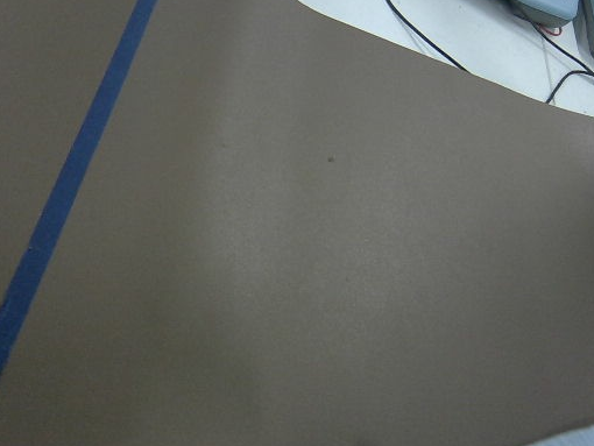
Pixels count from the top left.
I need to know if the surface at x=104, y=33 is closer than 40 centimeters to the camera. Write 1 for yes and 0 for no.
1
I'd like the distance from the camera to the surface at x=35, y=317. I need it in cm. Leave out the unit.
20.6
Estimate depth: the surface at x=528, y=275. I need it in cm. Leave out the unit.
30.9
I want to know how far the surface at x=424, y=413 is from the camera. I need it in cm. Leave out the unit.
24.5
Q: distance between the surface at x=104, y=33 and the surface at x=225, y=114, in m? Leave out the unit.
0.076
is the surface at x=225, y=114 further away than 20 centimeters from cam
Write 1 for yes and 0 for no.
1
